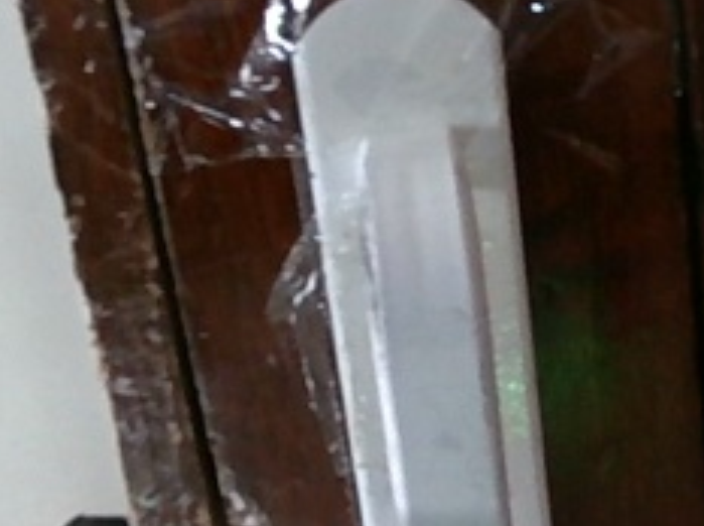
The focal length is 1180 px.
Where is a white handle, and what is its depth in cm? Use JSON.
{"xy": [421, 282], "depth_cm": 15.1}
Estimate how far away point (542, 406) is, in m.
0.190
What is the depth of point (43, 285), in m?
0.183
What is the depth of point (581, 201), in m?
0.182
